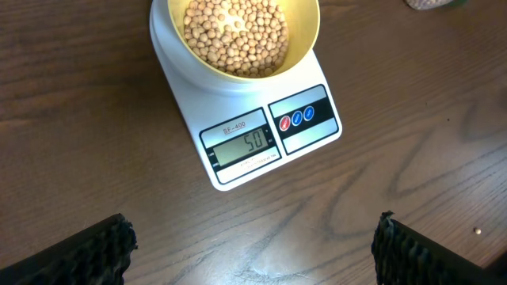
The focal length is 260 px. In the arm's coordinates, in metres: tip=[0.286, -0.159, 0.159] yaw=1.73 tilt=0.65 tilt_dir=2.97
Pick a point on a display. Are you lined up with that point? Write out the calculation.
Display: pixel (247, 143)
Going straight down, the gripper lands at: (214, 201)
Offset right in the picture ≈ 0.028 m
Offset up in the picture ≈ 0.056 m
Picture right, in the arm's axes = (cos(yaw), sin(yaw)) = (cos(1.73), sin(1.73)) = (-0.159, 0.987)
Picture up, in the arm's axes = (-sin(yaw), cos(yaw)) = (-0.987, -0.159)
Move = offset right * picture right + offset up * picture up = 0.028 * (-0.159, 0.987) + 0.056 * (-0.987, -0.159) = (-0.060, 0.019) m
New position = tip + move = (0.286, -0.159) + (-0.060, 0.019) = (0.226, -0.140) m
Length of the move = sqrt((-0.060)^2 + 0.019^2) = 0.063 m
Lined up (within 0.02 m)? 0.063 >= 0.02, so no
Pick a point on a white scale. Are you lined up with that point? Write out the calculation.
White scale: pixel (259, 123)
Going straight down, the gripper lands at: (214, 201)
Offset right in the picture ≈ 0.039 m
Offset up in the picture ≈ 0.076 m
Picture right, in the arm's axes = (cos(yaw), sin(yaw)) = (cos(1.73), sin(1.73)) = (-0.159, 0.987)
Picture up, in the arm's axes = (-sin(yaw), cos(yaw)) = (-0.987, -0.159)
Move = offset right * picture right + offset up * picture up = 0.039 * (-0.159, 0.987) + 0.076 * (-0.987, -0.159) = (-0.081, 0.026) m
New position = tip + move = (0.286, -0.159) + (-0.081, 0.026) = (0.205, -0.133) m
Length of the move = sqrt((-0.081)^2 + 0.026^2) = 0.085 m
Lined up (within 0.02 m)? 0.085 >= 0.02, so no
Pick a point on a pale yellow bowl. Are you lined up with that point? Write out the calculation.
Pale yellow bowl: pixel (306, 24)
Going straight down, the gripper lands at: (214, 201)
Offset right in the picture ≈ 0.067 m
Offset up in the picture ≈ 0.154 m
Picture right, in the arm's axes = (cos(yaw), sin(yaw)) = (cos(1.73), sin(1.73)) = (-0.159, 0.987)
Picture up, in the arm's axes = (-sin(yaw), cos(yaw)) = (-0.987, -0.159)
Move = offset right * picture right + offset up * picture up = 0.067 * (-0.159, 0.987) + 0.154 * (-0.987, -0.159) = (-0.163, 0.042) m
New position = tip + move = (0.286, -0.159) + (-0.163, 0.042) = (0.123, -0.117) m
Length of the move = sqrt((-0.163)^2 + 0.042^2) = 0.168 m
Lined up (within 0.02 m)? 0.168 >= 0.02, so no
